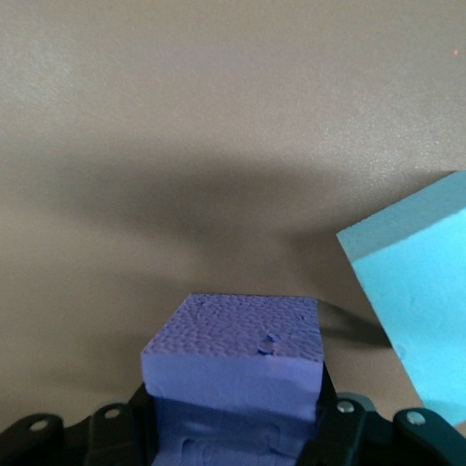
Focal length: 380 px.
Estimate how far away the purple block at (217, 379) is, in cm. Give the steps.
Physical size ≈ 5.3 cm
Edges: (143, 379), (320, 380)
Size in pixels = √((320 − 143)² + (380 − 379)²) = 177 px
Depth = focal length × physical size / size in pixels = 380 × 5.3 / 177 = 11.4 cm
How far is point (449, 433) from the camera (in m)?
0.100
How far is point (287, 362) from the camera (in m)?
0.110
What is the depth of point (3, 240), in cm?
17.9
